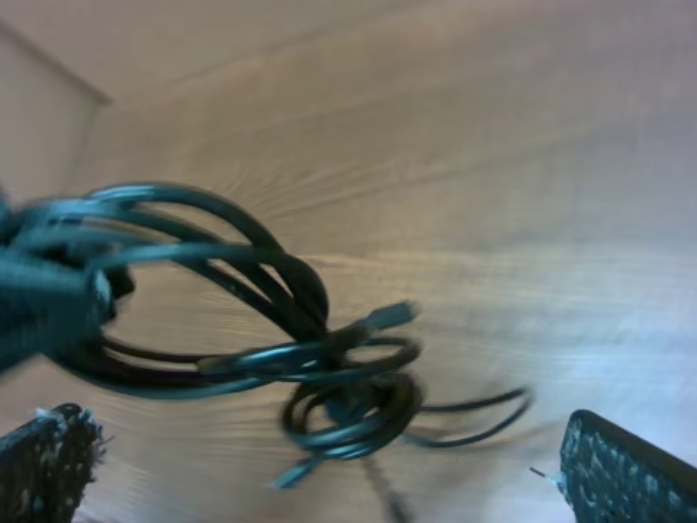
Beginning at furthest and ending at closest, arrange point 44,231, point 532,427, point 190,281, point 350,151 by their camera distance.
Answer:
point 190,281, point 350,151, point 532,427, point 44,231

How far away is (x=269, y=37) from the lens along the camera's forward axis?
0.753m

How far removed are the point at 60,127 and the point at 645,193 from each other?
3.467ft

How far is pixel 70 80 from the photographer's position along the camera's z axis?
3.164ft

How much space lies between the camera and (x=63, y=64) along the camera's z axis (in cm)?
92.2

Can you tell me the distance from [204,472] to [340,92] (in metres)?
0.512

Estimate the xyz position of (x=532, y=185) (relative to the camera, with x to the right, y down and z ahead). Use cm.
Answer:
(17.8, -7.4, 46.1)

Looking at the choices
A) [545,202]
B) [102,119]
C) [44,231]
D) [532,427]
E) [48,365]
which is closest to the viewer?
[44,231]

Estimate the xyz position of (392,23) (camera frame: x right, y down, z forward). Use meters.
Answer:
(0.061, -0.326, 0.643)

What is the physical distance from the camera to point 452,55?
22.44 inches

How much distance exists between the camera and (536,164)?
18.34 inches

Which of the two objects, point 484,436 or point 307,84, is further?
point 307,84

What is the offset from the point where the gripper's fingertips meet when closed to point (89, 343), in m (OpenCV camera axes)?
(-0.066, -0.012, 0.028)

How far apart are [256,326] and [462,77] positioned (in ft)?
1.255

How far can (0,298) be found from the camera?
0.354 ft

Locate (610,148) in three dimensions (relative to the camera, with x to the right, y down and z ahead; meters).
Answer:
(0.240, -0.103, 0.435)

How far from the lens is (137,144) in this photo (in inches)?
34.90

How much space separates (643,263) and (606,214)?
0.054m

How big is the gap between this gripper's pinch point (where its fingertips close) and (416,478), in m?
0.363

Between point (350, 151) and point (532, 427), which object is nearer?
point (532, 427)

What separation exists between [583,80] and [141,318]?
0.640 metres

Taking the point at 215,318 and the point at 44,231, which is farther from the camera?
the point at 215,318

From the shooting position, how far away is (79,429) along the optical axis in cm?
8.4

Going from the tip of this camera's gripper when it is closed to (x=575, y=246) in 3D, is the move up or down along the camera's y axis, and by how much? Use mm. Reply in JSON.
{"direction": "up", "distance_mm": 48}

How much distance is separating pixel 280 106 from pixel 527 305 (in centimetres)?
46.9

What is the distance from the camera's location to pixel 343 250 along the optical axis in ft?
1.794

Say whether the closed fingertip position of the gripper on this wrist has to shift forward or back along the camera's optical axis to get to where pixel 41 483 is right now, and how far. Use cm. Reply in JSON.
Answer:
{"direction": "back", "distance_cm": 2.1}
